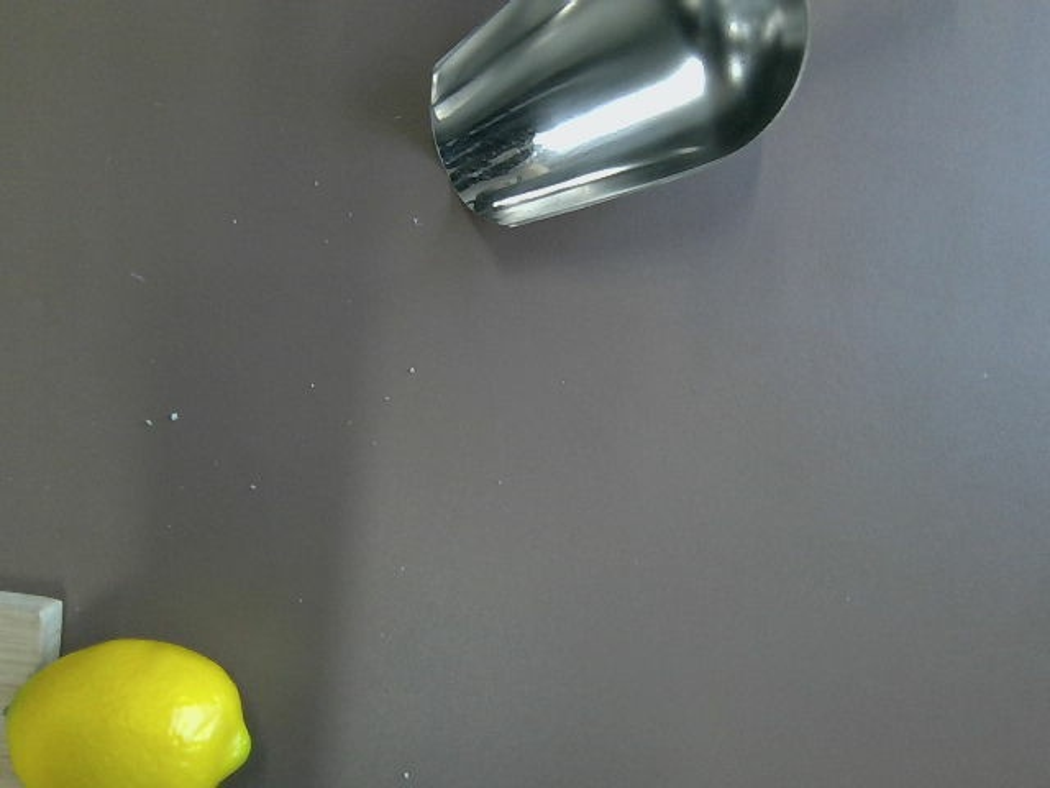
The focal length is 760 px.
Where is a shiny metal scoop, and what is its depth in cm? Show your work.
Location: (607, 99)
Edges: (430, 114), (778, 114)
Apparent size = 778 − 430 = 348 px
True size ≈ 13.5 cm
Distance = focal length × true size / apparent size = 760 × 13.5 / 348 = 29.5 cm
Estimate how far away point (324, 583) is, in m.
0.332
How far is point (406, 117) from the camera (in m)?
0.318
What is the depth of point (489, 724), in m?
0.340
